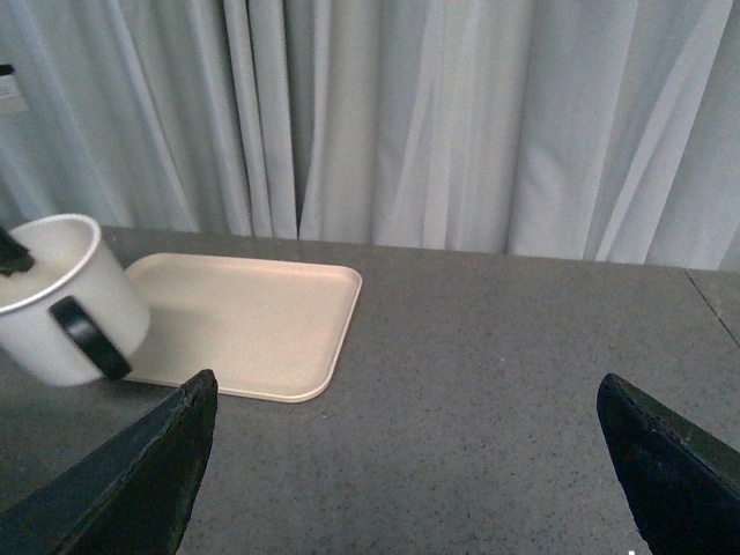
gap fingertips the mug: 0.29 meters
